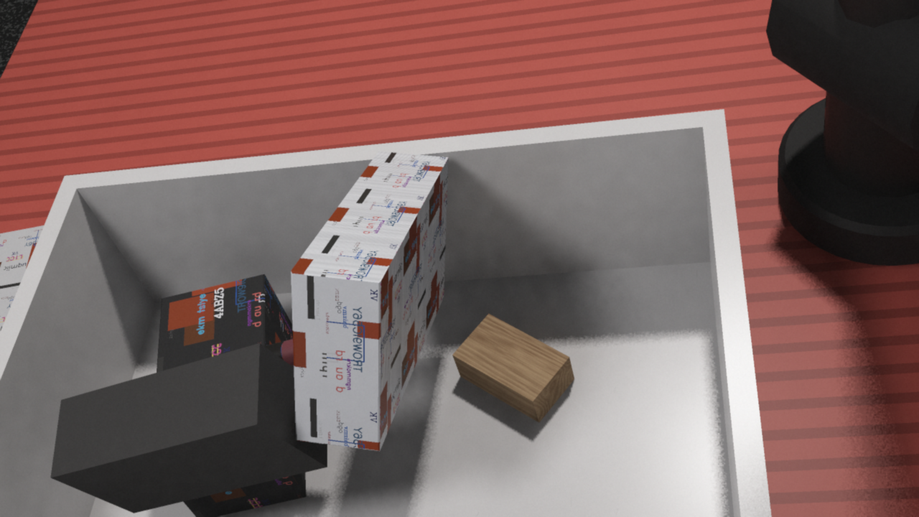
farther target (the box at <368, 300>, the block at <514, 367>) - the block
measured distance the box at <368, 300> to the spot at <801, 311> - 11.7 inches
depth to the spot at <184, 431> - 19.9 inches
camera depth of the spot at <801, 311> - 25.5 inches
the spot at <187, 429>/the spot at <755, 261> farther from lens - the spot at <755, 261>
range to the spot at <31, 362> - 24.1 inches
